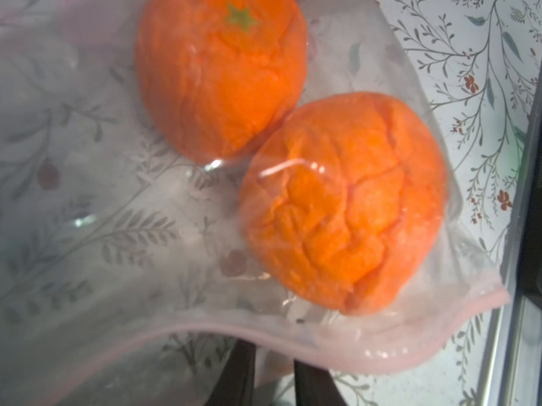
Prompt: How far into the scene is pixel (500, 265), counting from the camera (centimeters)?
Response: 15.2 cm

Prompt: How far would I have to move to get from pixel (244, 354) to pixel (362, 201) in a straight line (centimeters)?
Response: 6.0 cm

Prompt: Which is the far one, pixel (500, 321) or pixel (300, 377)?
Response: pixel (500, 321)

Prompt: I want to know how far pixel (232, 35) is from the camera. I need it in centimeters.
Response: 7.8 cm

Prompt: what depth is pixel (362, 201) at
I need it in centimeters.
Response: 7.3 cm

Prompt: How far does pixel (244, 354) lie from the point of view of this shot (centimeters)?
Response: 7.5 cm

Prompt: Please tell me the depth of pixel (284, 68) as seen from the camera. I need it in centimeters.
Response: 8.4 cm

